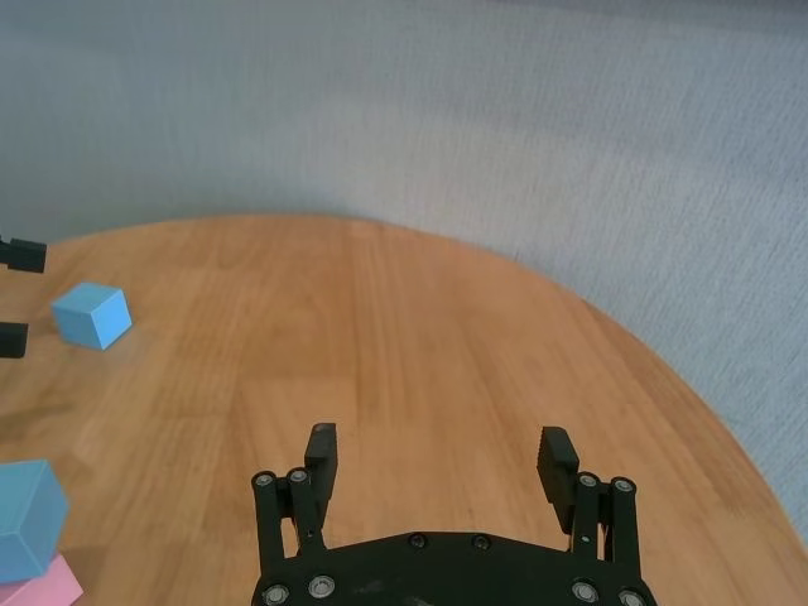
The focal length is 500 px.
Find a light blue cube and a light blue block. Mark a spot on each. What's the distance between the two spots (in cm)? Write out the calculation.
Light blue cube: at (91, 314), depth ≈ 31.2 cm
Light blue block: at (34, 505), depth ≈ 17.6 cm
Difference across the image ≈ 9.3 cm
Depth difference = 31.2 - 17.6 = 13.6 cm
Distance = √(difference across the image² + depth difference²) = √(9.3² + 13.6²) = 16.5 cm
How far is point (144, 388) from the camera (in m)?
0.30
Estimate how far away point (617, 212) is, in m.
0.43
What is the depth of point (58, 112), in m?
0.62
